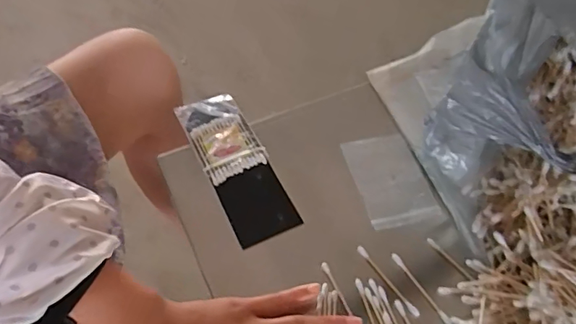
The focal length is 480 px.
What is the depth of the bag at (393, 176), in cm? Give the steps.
Opposite edges: (340, 144), (446, 218)
Physical span: about 12.6 cm
Span in the image = sqrt((446 - 340)^2 + (218 - 144)^2) = 129 px
Depth = focal length * physical span / span in the image = 480 * 12.6 / 129 = 46.9 cm
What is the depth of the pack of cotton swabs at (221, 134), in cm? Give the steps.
Opposite edges: (205, 99), (242, 173)
Physical span: about 8.5 cm
Span in the image = sqrt((242 - 205)^2 + (173 - 99)^2) = 83 px
Depth = focal length * physical span / span in the image = 480 * 8.5 / 83 = 49.2 cm
